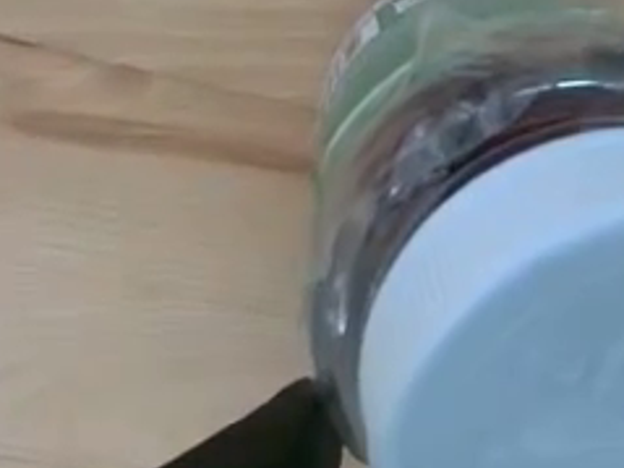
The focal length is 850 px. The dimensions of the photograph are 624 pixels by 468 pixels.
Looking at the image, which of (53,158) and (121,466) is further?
(121,466)

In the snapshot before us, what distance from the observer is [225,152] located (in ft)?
0.586

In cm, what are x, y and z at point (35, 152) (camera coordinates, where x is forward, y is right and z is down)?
(18.4, -5.3, -1.6)

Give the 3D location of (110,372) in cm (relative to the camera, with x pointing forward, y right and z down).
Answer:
(20.2, -4.3, 3.1)

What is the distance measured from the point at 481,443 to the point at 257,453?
0.022 m

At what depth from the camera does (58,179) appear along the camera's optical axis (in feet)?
0.608

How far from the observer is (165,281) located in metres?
0.191

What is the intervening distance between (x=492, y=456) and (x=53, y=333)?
14.8 cm

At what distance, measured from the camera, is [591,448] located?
0.223 ft

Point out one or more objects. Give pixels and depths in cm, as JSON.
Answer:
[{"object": "dark green bottle", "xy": [578, 294], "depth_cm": 6.4}]

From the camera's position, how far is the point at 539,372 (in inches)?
2.60

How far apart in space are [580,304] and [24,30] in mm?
140

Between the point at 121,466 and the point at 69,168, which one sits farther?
the point at 121,466

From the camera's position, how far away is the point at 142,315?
0.195 meters

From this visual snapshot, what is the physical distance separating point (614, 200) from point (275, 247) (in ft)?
0.412

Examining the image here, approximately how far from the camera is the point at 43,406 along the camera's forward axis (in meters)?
0.207

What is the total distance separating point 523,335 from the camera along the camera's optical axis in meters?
0.065
